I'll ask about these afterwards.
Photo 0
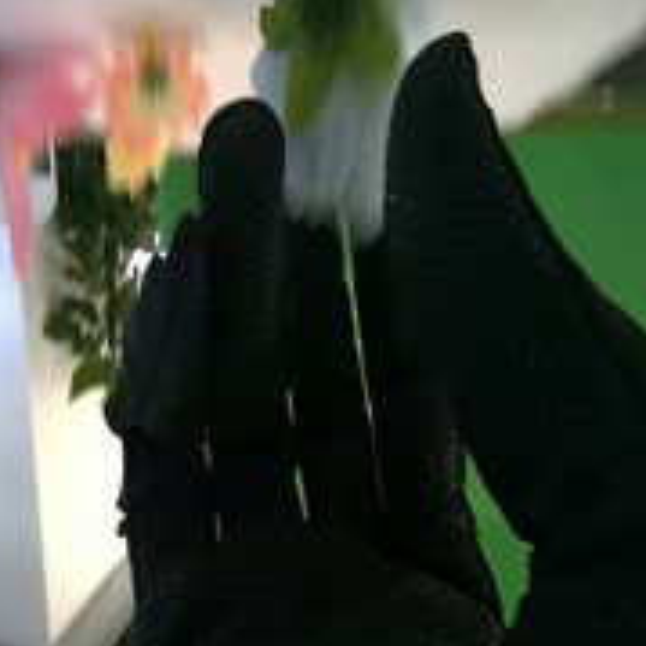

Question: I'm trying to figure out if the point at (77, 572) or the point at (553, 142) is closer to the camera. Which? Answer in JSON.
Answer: {"value": "point at (553, 142)"}

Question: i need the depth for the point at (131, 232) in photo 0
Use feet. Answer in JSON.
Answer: {"value_ft": 9.2}

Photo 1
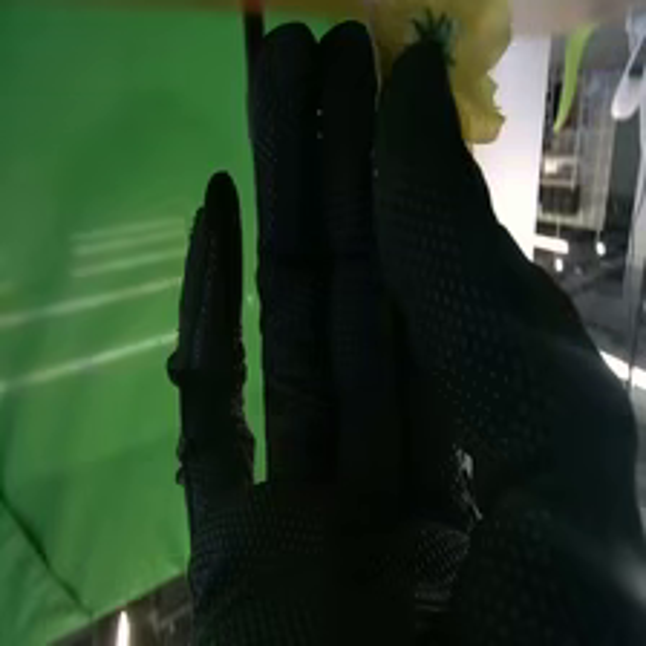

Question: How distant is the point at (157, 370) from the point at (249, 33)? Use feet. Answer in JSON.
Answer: {"value_ft": 3.3}

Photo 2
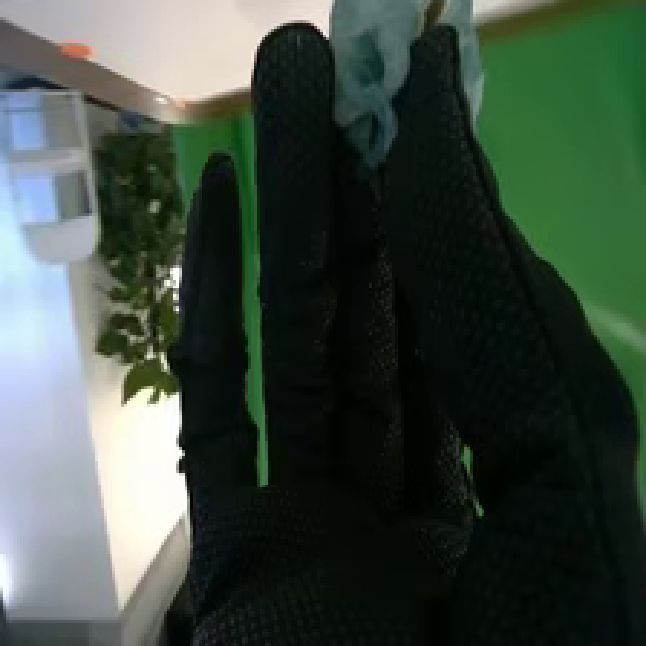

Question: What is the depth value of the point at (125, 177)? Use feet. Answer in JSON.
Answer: {"value_ft": 7.9}

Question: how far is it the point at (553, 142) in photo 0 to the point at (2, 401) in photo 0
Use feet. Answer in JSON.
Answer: {"value_ft": 10.2}

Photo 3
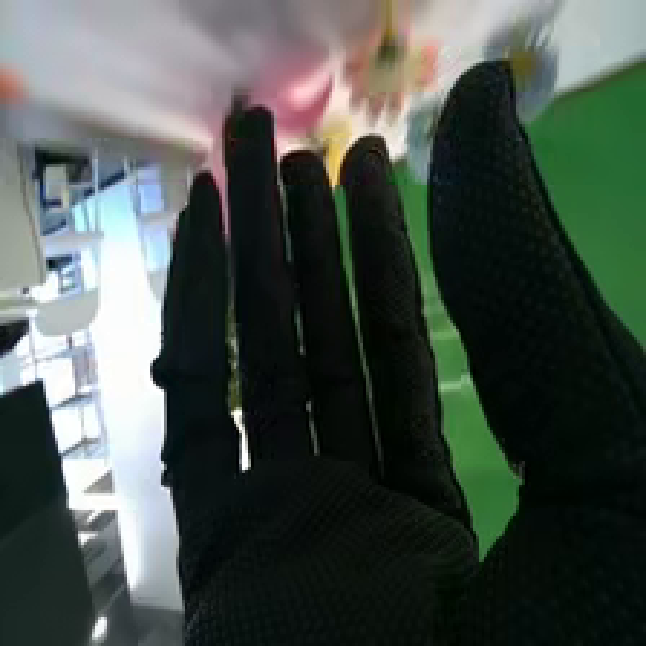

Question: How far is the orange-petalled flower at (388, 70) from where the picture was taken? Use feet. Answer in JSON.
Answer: {"value_ft": 0.4}

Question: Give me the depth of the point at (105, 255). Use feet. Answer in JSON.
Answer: {"value_ft": 9.9}

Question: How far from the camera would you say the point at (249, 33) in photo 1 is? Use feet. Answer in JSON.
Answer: {"value_ft": 1.1}

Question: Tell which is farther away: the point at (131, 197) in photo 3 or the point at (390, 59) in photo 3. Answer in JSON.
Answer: {"value": "point at (131, 197) in photo 3"}

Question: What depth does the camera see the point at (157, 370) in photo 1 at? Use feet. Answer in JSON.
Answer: {"value_ft": 3.8}

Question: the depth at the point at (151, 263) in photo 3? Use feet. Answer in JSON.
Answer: {"value_ft": 9.2}

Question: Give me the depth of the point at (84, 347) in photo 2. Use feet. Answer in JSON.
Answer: {"value_ft": 7.8}

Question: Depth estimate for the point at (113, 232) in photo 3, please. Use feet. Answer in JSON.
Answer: {"value_ft": 9.7}

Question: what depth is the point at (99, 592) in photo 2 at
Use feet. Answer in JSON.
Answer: {"value_ft": 8.6}

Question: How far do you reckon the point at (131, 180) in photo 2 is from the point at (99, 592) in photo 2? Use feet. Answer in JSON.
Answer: {"value_ft": 6.2}

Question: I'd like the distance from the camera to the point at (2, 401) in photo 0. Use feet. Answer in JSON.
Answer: {"value_ft": 8.4}

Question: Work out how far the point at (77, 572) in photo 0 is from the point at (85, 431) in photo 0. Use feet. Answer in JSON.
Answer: {"value_ft": 2.0}

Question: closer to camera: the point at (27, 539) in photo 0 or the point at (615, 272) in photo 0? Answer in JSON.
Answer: {"value": "point at (615, 272) in photo 0"}

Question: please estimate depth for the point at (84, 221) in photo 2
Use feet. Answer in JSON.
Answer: {"value_ft": 7.2}

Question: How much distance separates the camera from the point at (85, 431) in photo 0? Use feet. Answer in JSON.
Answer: {"value_ft": 9.6}

